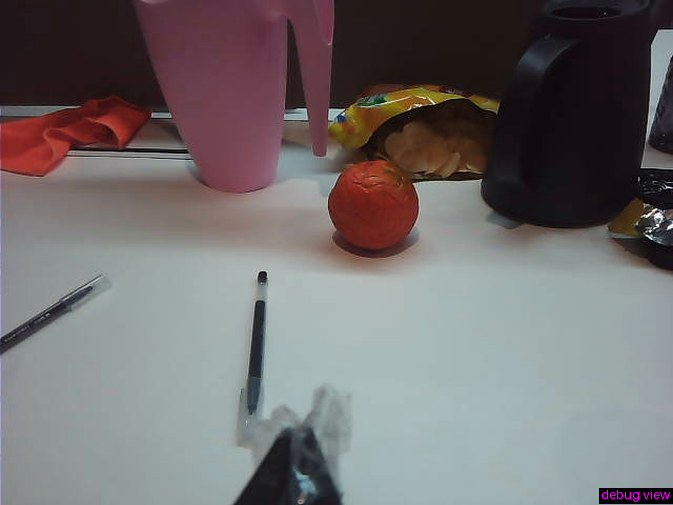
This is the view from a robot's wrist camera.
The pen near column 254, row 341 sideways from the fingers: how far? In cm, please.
5.1 to the left
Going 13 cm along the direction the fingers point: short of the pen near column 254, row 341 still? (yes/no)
yes
